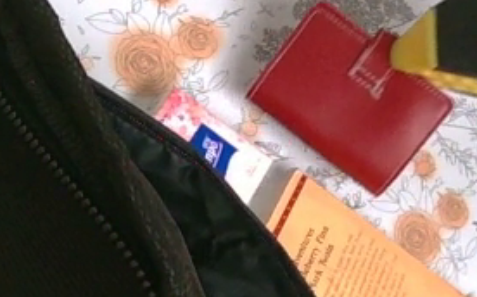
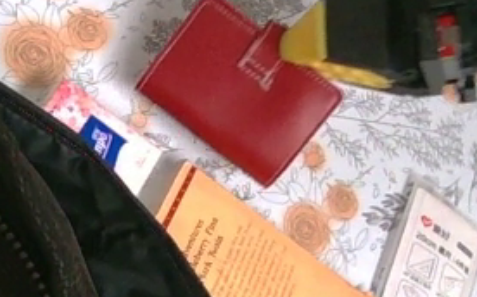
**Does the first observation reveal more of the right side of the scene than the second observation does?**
No

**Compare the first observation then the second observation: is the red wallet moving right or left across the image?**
Left

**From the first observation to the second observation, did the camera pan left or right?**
Right

